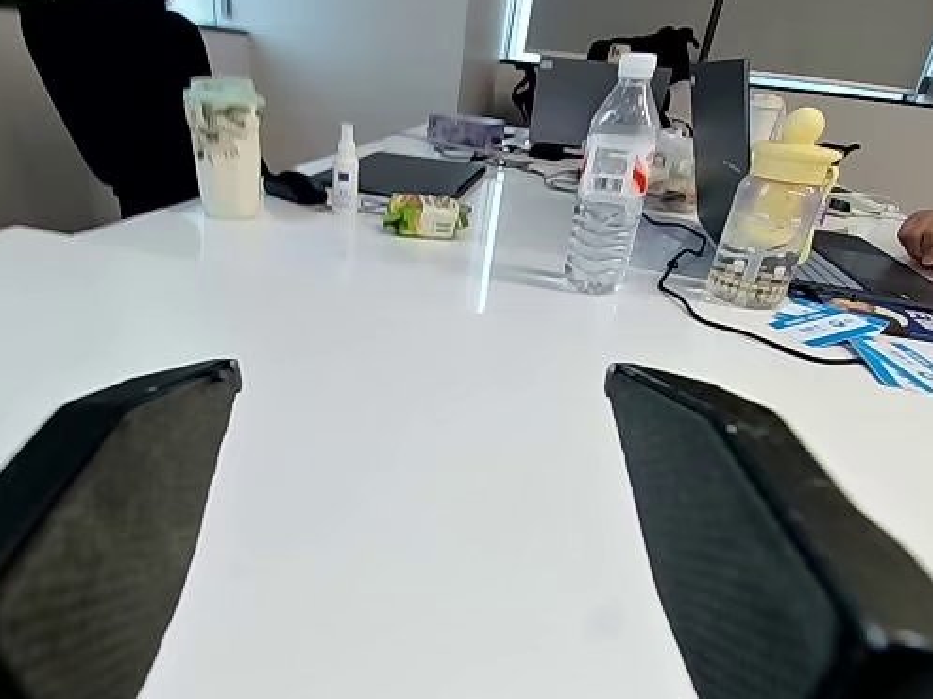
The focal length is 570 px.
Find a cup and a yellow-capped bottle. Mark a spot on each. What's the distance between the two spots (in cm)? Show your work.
Cup: at (223, 148), depth ≈ 63.9 cm
Yellow-capped bottle: at (767, 216), depth ≈ 55.8 cm
Difference across the image ≈ 56.8 cm
Depth difference = 63.9 - 55.8 = 8.1 cm
Straight-line distance = √(difference across the image² + depth difference²) = √(56.8² + 8.1²) = 57.4 cm
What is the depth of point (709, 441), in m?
0.068
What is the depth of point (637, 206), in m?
0.546
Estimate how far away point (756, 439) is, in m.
0.065
